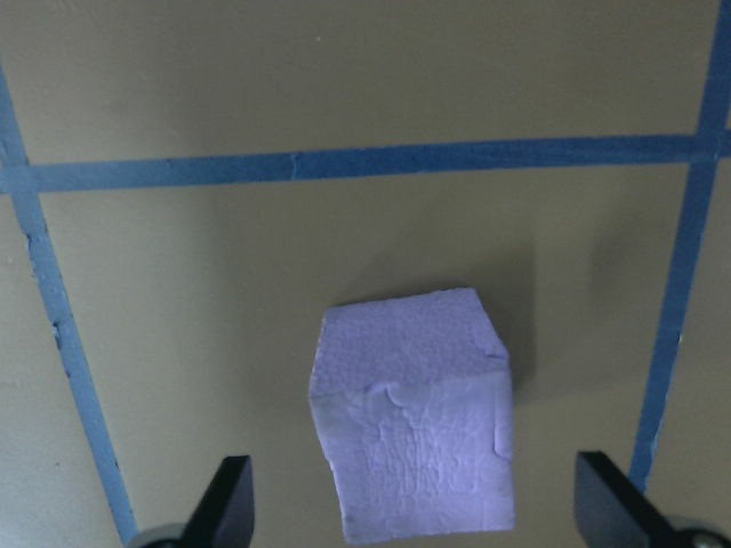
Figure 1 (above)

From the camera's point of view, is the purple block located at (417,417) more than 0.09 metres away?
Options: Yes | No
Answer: Yes
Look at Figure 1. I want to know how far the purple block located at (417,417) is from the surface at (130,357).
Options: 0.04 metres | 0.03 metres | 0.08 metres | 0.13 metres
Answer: 0.13 metres
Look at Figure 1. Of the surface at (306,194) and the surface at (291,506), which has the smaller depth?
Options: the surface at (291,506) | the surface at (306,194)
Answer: the surface at (306,194)
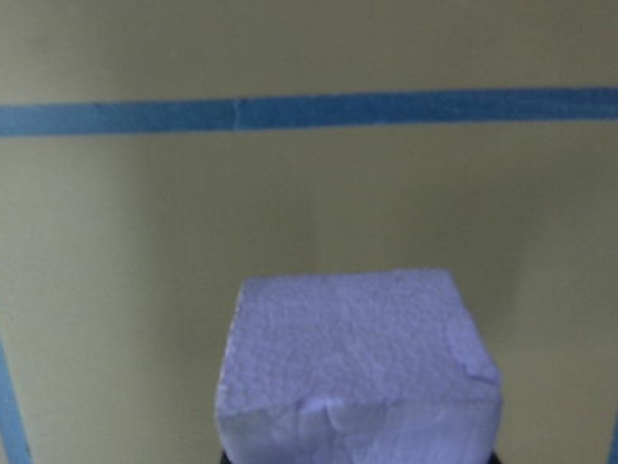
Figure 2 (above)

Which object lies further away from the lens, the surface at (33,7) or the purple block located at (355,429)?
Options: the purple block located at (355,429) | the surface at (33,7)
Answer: the surface at (33,7)
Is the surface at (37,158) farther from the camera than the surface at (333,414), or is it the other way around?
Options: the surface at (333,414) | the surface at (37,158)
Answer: the surface at (37,158)
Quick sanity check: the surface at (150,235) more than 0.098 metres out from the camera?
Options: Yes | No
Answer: Yes
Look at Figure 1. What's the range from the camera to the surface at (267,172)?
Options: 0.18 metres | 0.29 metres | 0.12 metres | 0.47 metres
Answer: 0.18 metres
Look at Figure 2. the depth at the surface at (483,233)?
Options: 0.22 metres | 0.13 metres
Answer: 0.22 metres
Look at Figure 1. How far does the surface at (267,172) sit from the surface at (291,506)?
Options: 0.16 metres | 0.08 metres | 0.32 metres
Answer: 0.16 metres
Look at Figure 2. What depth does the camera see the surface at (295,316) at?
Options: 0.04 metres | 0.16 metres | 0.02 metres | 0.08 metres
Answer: 0.16 metres
